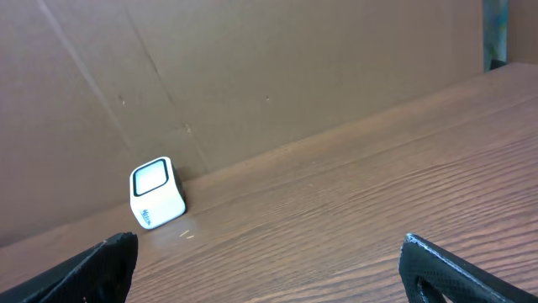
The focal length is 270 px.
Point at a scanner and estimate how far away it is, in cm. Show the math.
Pixel: (155, 203)
Endpoints: (130, 201), (177, 186)
Span in pixels = sqrt((177 - 130)^2 + (201 - 186)^2) = 49 px
True span ≈ 9.3 cm
Distance from the camera = focal length * true span / span in pixels = 270 * 9.3 / 49 = 51.2 cm
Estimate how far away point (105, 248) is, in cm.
8.0
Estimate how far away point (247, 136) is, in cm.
64.6
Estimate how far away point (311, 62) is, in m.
0.59
